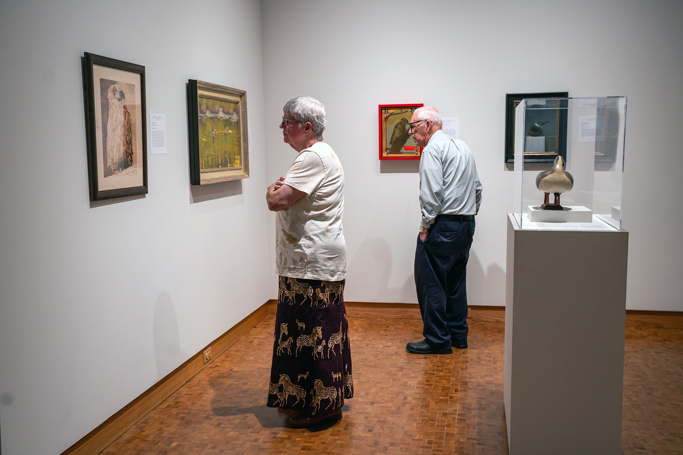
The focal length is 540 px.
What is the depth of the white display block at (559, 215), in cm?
242.0
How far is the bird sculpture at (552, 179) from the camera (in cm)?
239.6
